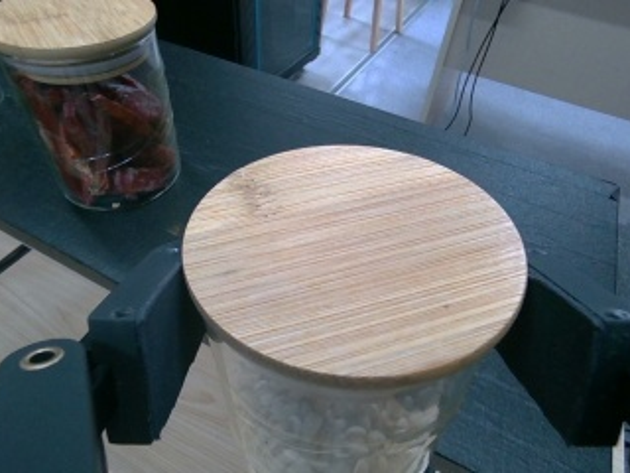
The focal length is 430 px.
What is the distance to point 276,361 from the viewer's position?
64 mm

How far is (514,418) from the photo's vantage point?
154 mm

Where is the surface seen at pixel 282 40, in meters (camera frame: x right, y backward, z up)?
(-0.137, -1.807, 0.829)

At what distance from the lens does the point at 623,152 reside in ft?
5.559

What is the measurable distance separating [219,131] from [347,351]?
0.713 ft

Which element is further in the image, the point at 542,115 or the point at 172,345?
the point at 542,115

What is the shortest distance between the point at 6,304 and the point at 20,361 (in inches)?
16.77

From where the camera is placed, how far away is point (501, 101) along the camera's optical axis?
1.907 m

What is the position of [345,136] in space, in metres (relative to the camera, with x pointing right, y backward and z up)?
(0.019, -0.262, 0.061)

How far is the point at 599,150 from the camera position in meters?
1.694

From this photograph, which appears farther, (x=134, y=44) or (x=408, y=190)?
(x=134, y=44)

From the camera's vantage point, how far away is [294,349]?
65 millimetres

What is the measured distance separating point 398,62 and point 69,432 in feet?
7.733

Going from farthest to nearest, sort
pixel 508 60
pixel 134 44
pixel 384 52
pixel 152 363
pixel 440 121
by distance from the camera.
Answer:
1. pixel 384 52
2. pixel 440 121
3. pixel 508 60
4. pixel 134 44
5. pixel 152 363

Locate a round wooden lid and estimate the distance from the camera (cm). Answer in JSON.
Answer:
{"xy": [355, 253], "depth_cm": 7.9}

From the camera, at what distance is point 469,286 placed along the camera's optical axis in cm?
7.4

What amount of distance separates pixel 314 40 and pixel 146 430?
2187mm

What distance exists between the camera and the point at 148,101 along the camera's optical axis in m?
0.186
